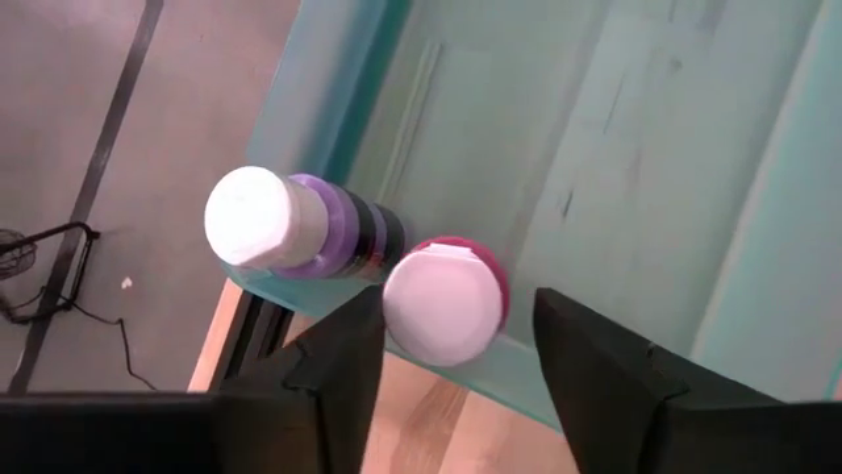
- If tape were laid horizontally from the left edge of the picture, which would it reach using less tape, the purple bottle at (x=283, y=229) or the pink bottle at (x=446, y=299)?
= the purple bottle
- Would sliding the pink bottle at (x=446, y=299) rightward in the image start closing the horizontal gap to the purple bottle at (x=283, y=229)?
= no
